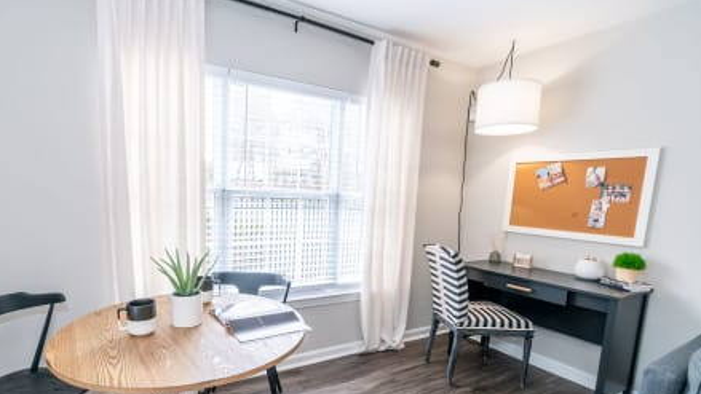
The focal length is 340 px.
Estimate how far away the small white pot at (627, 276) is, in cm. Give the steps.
Edges: (613, 269), (640, 273)
Physical size ~ 17.1 cm
Size in the image = sqrt((640 - 613)**2 + (273 - 269)**2) = 27 px
Distance = focal length * physical size / size in the image = 340 * 17.1 / 27 = 215.3 cm
